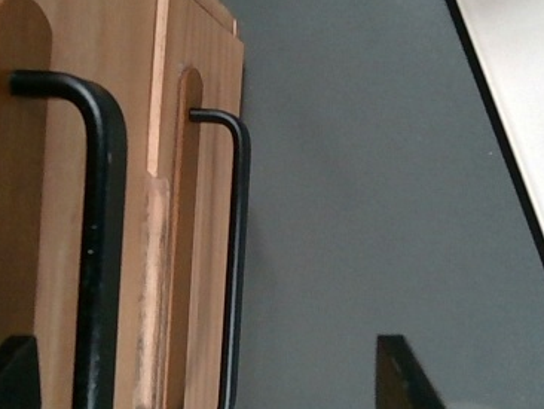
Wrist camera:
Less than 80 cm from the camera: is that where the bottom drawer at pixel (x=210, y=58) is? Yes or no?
Yes
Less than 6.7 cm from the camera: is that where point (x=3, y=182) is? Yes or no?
No
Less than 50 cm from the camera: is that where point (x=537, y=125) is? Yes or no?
Yes
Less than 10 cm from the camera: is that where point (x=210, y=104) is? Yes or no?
No
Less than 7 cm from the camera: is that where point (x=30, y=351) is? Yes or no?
No
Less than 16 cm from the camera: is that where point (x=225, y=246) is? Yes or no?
No
